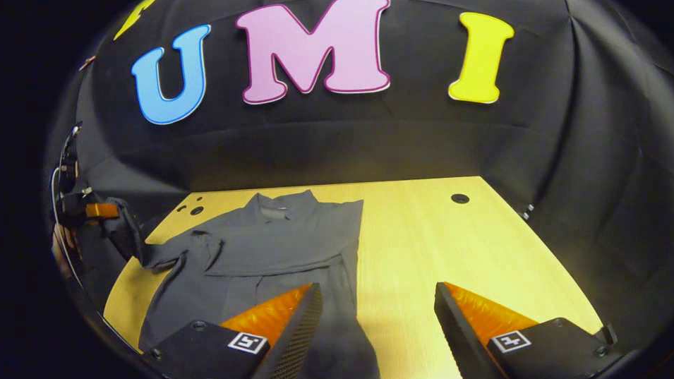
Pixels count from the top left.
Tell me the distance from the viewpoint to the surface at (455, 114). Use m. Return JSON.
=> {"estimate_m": 0.558}
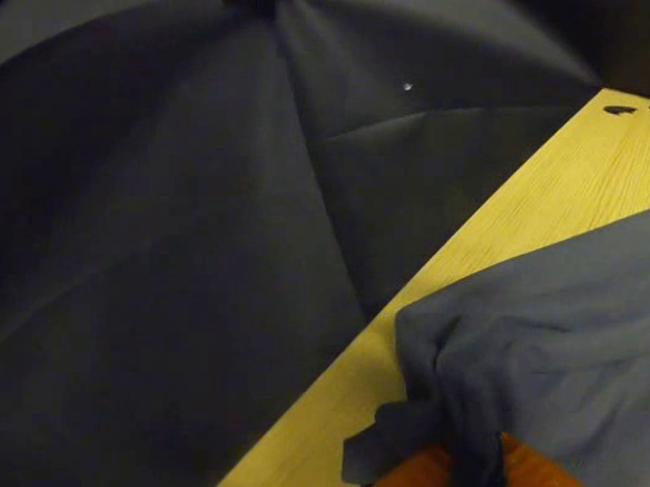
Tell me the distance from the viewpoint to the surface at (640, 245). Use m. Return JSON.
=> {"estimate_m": 0.175}
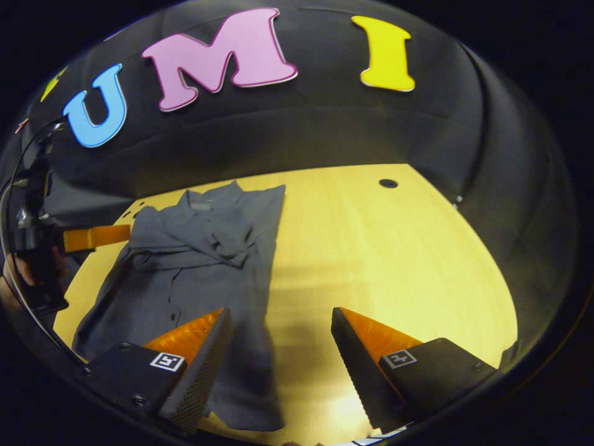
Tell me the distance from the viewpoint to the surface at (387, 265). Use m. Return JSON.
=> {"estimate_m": 0.314}
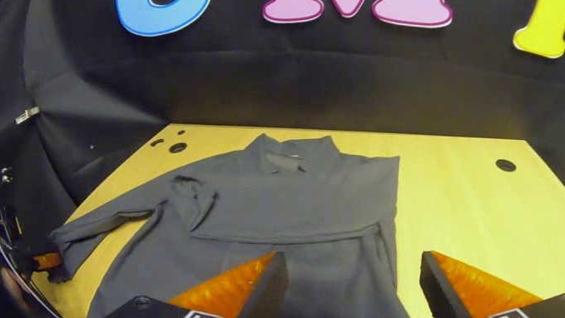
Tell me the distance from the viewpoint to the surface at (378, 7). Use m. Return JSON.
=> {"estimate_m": 0.419}
